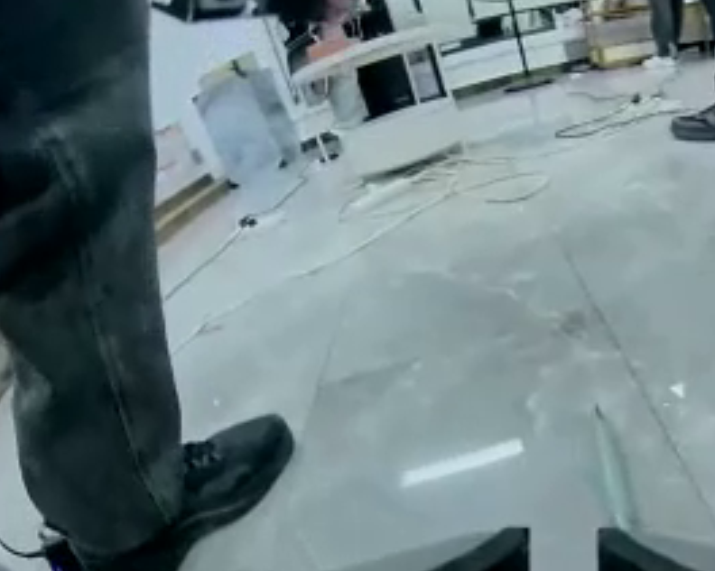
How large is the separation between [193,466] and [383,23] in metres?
3.692

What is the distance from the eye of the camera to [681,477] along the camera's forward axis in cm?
23.3

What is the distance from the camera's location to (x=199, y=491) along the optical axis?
1.478ft

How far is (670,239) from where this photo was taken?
51.4 cm

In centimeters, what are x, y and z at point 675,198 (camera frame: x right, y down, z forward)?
(57.8, -18.9, 61.4)

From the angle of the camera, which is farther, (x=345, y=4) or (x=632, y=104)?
(x=632, y=104)

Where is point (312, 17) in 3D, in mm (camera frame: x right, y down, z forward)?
(-37, -156, 242)

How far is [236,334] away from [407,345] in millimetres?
454

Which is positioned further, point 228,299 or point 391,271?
point 228,299

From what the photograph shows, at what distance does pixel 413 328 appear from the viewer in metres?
0.622

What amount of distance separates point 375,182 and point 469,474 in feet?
4.374

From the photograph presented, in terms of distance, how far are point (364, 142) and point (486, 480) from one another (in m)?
1.368

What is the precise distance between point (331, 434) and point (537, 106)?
6.764 ft

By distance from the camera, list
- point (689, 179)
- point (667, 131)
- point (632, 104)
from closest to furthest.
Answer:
point (689, 179), point (667, 131), point (632, 104)

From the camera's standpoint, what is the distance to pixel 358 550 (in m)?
0.349

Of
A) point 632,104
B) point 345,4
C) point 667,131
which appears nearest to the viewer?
point 345,4

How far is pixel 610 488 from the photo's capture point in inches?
10.45

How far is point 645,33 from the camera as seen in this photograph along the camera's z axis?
284.9cm

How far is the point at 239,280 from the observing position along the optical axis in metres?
1.242

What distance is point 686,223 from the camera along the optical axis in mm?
529

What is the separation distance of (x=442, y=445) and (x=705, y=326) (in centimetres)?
33.1

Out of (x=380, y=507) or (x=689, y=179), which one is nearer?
(x=380, y=507)

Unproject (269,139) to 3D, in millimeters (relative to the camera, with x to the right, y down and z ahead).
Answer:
(-810, -1253, 3817)
